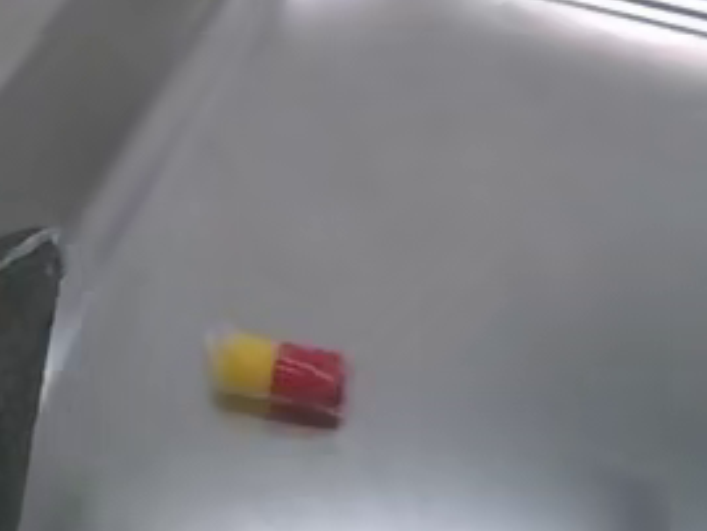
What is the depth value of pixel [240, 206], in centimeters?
15.1 centimeters.
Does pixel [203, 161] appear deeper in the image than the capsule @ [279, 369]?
Yes.
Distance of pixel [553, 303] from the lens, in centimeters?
14.4 centimeters.
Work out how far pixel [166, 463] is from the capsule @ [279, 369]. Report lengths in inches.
0.7 inches.
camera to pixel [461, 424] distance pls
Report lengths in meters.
0.132 meters.
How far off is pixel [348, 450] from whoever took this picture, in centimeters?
12.9 centimeters.
